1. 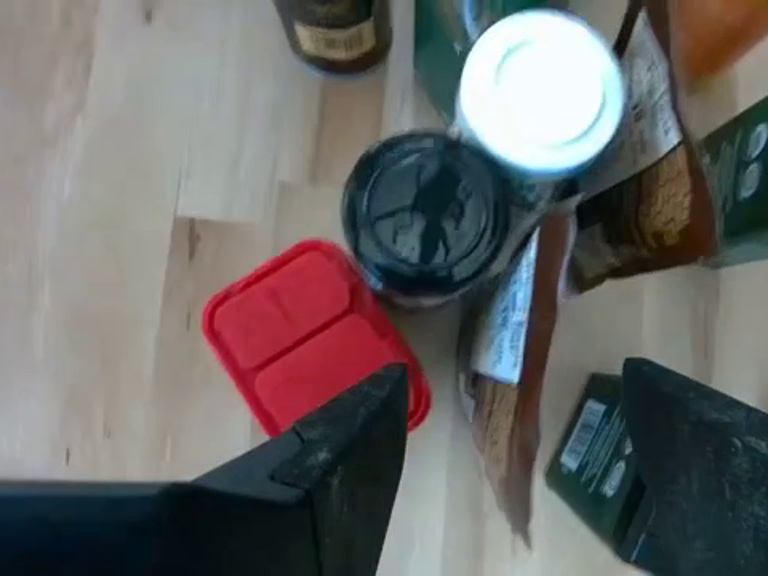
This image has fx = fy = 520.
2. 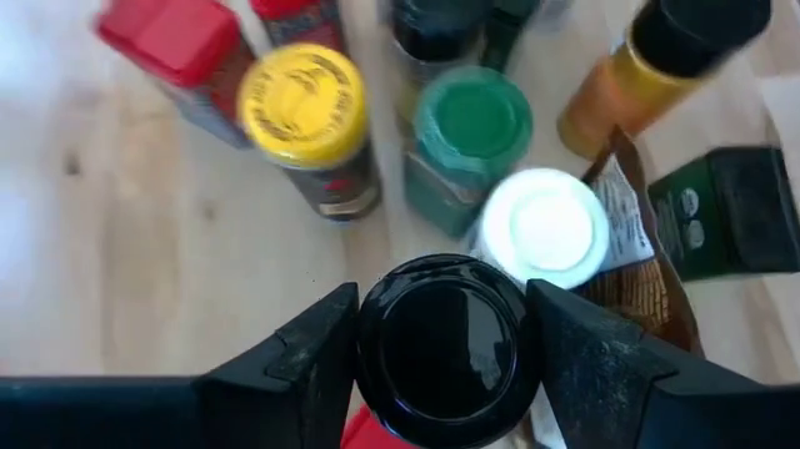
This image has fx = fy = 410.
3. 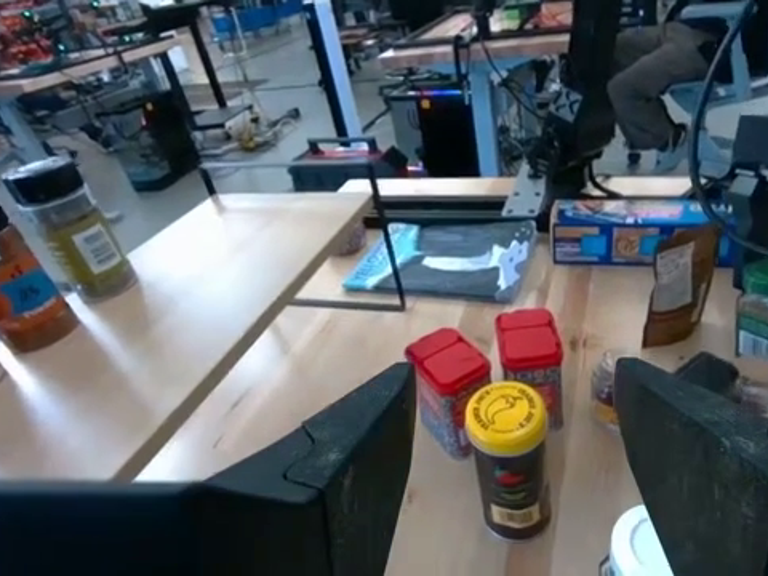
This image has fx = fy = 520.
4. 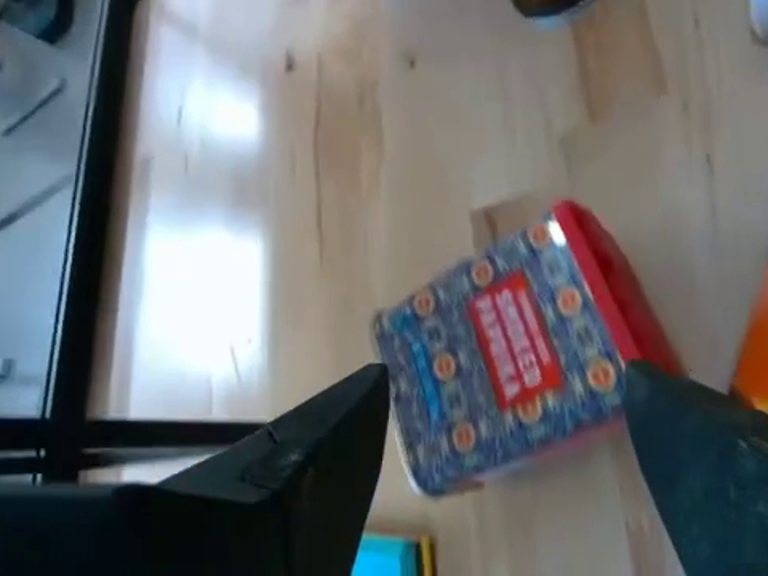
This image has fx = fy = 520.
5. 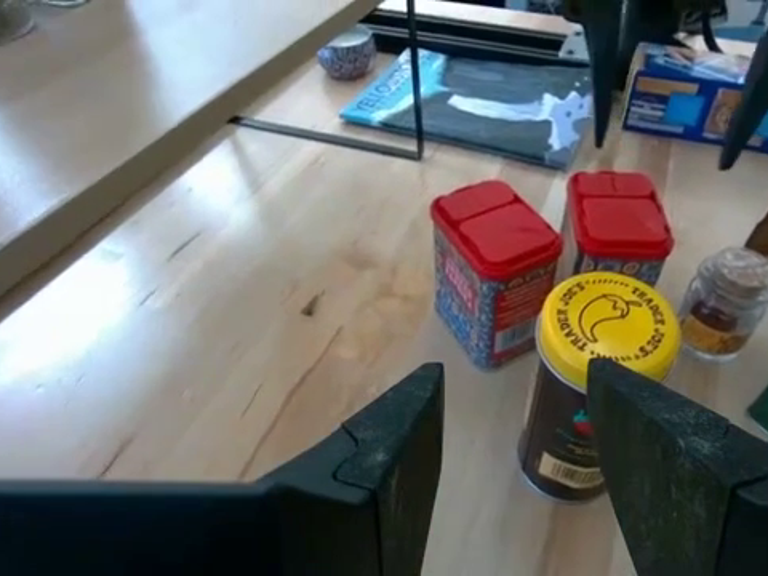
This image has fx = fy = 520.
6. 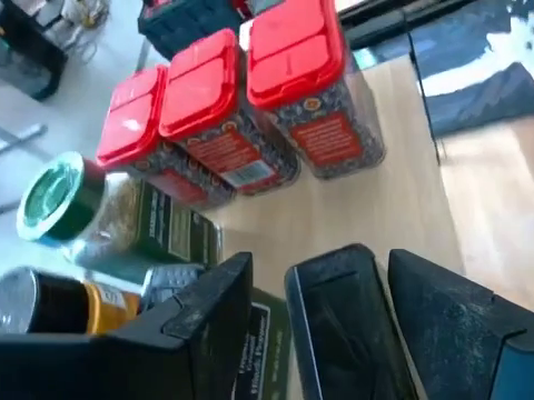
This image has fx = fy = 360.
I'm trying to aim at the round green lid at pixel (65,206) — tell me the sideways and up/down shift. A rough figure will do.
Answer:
Left: 0.11 m, up: 0.00 m.
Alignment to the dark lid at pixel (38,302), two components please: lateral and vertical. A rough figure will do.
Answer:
Left: 0.10 m, down: 0.02 m.
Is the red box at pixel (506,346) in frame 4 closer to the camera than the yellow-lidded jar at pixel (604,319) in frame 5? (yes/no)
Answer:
Yes.
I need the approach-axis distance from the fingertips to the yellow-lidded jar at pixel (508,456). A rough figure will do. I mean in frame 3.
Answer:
Around 0.15 m.
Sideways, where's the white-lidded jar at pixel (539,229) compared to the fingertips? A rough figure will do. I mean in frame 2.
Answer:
Right: 0.04 m.
